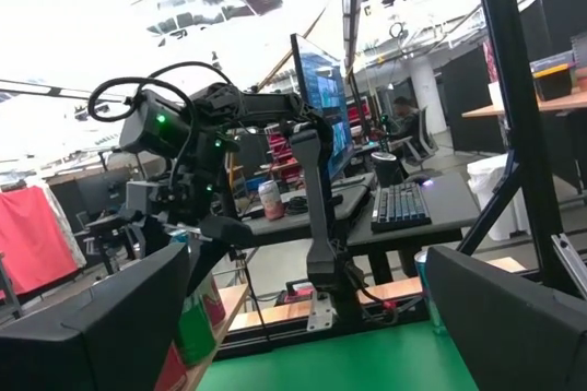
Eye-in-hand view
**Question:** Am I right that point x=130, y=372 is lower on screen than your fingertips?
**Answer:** Yes.

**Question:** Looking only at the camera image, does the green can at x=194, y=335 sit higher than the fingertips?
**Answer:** No.

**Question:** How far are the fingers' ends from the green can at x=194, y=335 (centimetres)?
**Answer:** 39.2 centimetres.

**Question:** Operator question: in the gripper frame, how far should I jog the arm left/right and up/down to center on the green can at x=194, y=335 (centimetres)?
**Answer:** Left 11.6 centimetres, down 26.4 centimetres.

